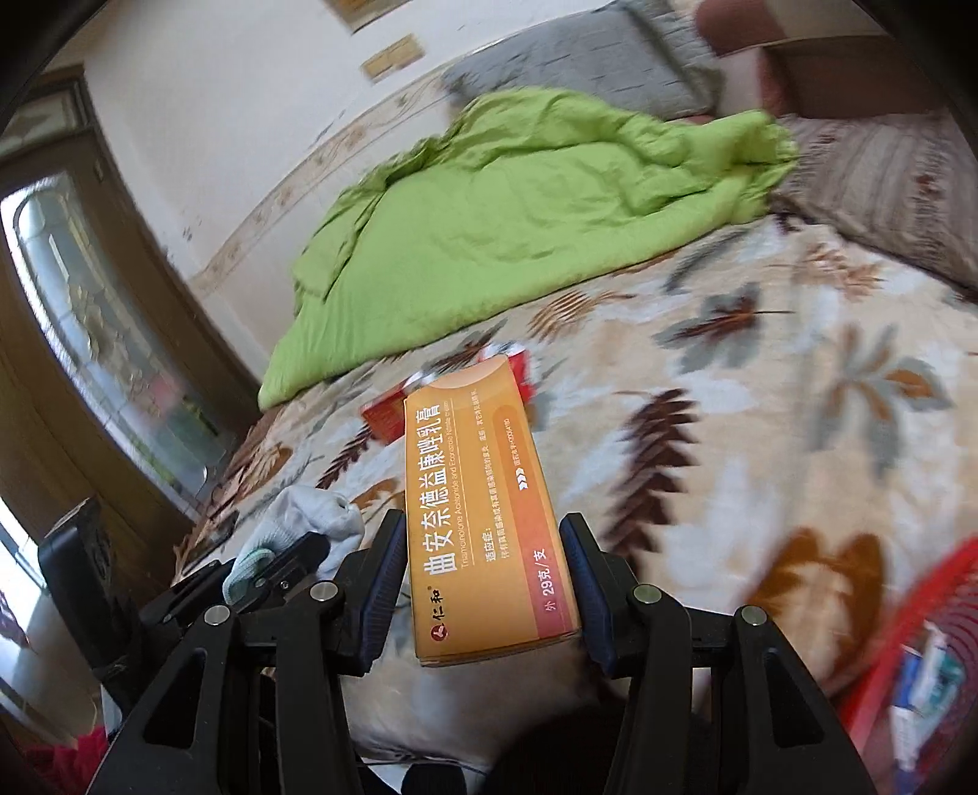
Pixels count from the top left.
What depth would a depth sensor at the camera report for the blanket at column 544, row 189? In m, please. Just the number.
Answer:
0.596
What depth would a depth sensor at the camera report for the orange box at column 490, row 581? In m, please. Just the number.
Answer:
0.091
Is the orange box at column 490, row 581 small enough across to fit a 0.02 m opening? True or false?
Answer:
False.
